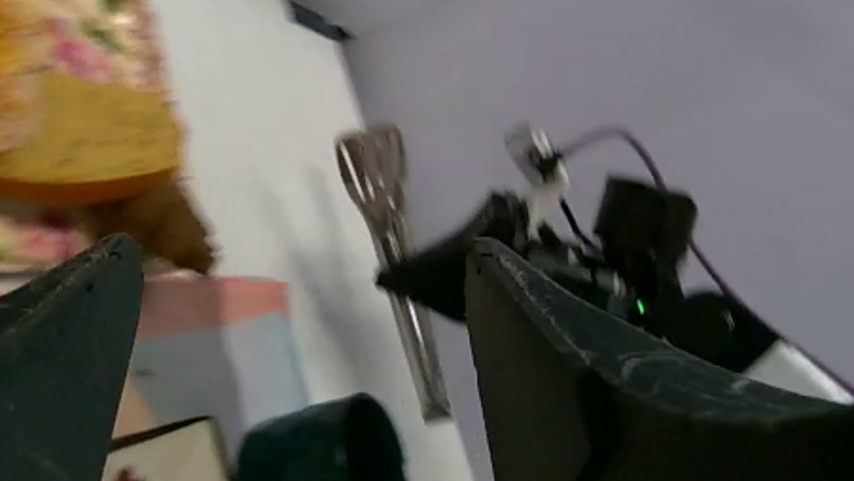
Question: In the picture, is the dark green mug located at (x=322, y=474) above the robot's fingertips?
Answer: no

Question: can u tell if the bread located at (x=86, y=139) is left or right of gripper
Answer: left

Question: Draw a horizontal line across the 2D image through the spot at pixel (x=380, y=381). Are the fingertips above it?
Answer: yes

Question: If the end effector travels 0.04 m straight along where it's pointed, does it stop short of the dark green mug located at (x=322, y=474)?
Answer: yes

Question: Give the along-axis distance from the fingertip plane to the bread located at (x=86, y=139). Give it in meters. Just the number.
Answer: 0.180

